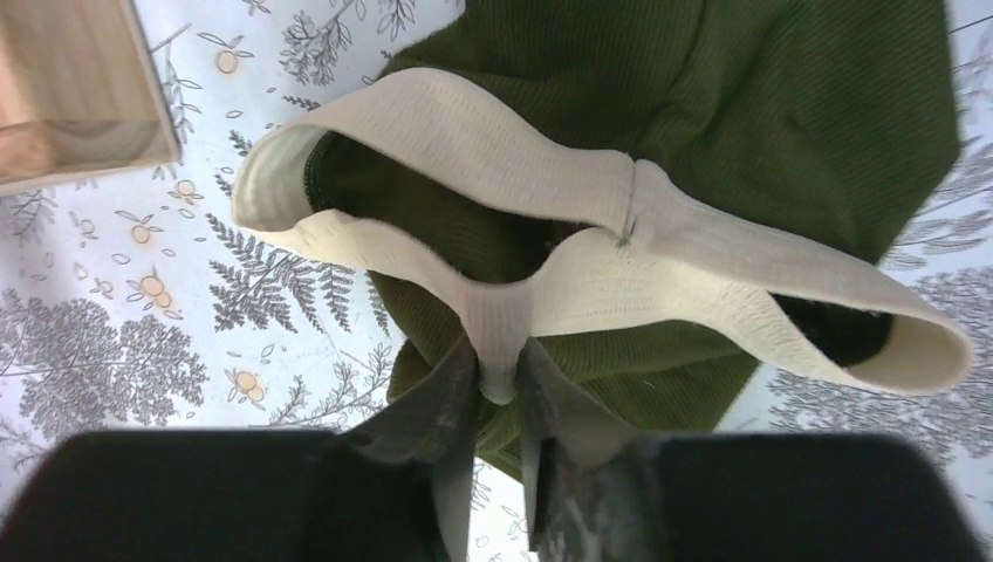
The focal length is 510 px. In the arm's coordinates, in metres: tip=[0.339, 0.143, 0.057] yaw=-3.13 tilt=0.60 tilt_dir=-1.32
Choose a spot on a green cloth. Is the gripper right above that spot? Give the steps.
Green cloth: at (780, 98)
Going straight down, the gripper lands at: (498, 346)
Error right in the picture ≈ 0.083 m
Error up in the picture ≈ 0.070 m
Picture right, in the arm's axes = (cos(yaw), sin(yaw)) = (cos(-3.13), sin(-3.13)) = (-1.000, -0.012)
Picture up, in the arm's axes = (-sin(yaw), cos(yaw)) = (0.012, -1.000)
Move = error right × picture right + error up × picture up = 0.083 × (-1.000, -0.012) + 0.070 × (0.012, -1.000) = (-0.082, -0.071) m
Goal = tip + move = (0.339, 0.143) + (-0.082, -0.071) = (0.257, 0.072) m
Distance to move = √((-0.082)² + (-0.071)²) = 0.108 m
Lined up (within 0.02 m)? 0.108 ≥ 0.02, so no
